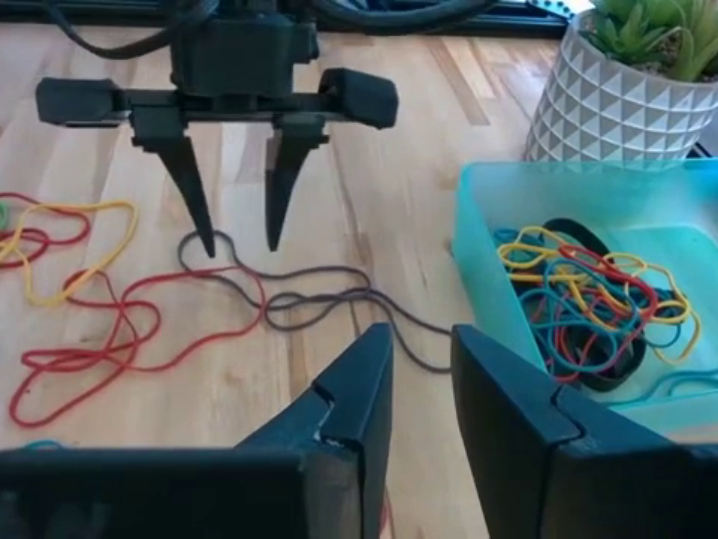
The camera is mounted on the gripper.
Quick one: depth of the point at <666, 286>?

36 centimetres

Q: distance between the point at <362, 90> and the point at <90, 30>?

44 centimetres

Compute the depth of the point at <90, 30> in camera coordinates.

55 centimetres

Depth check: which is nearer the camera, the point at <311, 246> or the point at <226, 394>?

the point at <226, 394>

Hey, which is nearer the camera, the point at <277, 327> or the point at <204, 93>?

the point at <204, 93>

